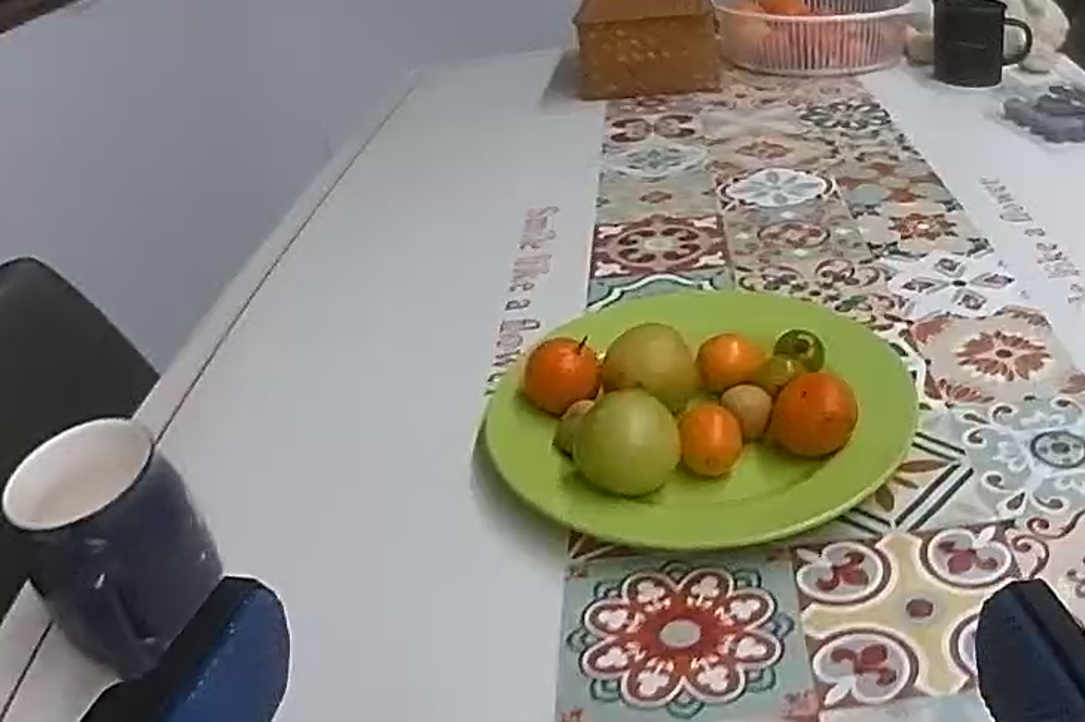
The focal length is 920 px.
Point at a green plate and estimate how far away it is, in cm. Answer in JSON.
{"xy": [770, 496], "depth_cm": 41.3}
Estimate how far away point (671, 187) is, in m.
0.769
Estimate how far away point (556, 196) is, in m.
0.778
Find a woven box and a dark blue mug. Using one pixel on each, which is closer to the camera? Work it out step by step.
Woven box: pixel (645, 34), depth ≈ 98.3 cm
Dark blue mug: pixel (118, 550), depth ≈ 32.9 cm
Depths: 32.9 < 98.3
Answer: dark blue mug
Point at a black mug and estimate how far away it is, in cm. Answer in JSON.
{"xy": [968, 27], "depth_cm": 94.6}
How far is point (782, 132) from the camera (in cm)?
86.7
